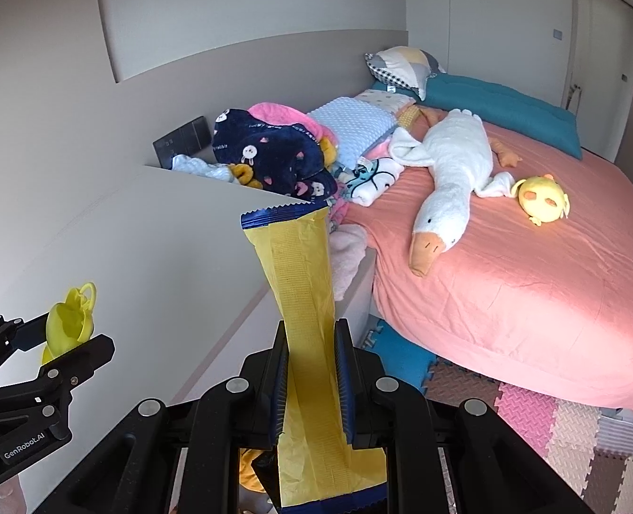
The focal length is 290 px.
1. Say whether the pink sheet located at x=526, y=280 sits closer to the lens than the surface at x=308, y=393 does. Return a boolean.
false
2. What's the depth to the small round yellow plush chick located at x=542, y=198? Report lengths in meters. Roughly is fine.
0.72 m or so.
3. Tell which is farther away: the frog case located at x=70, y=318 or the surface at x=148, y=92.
Probably the surface at x=148, y=92.
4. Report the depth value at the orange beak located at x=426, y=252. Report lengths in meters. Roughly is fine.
Close to 0.67 m.
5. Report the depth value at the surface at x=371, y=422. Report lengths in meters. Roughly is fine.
The depth is 0.07 m.
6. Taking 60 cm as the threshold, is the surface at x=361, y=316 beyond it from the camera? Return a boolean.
true
